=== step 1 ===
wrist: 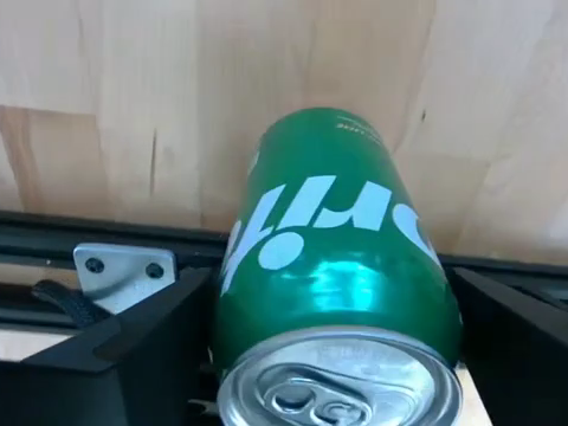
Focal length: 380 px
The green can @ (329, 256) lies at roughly 8 cm from the camera.
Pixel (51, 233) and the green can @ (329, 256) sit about 17 cm from each other.
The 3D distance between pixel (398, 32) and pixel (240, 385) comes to 14 cm.
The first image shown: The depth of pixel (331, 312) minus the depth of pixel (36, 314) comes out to -14 cm.
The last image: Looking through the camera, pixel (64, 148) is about 19 cm away.
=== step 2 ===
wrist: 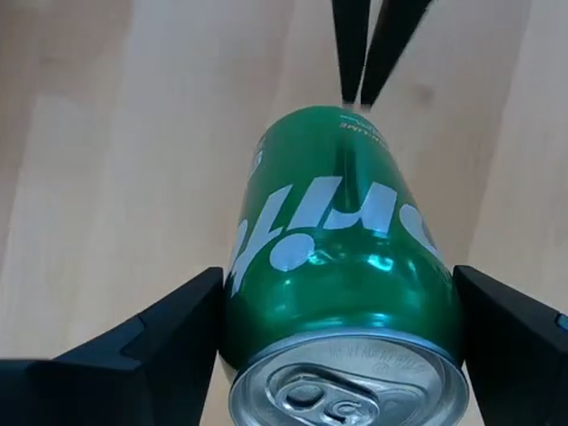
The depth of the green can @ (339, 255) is 8 cm.
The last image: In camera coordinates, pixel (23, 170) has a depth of 23 cm.
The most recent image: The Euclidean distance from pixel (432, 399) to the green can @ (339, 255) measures 4 cm.
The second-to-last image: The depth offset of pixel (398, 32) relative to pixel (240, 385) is 8 cm.
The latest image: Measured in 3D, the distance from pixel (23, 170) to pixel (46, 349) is 11 cm.
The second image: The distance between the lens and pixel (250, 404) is 9 cm.
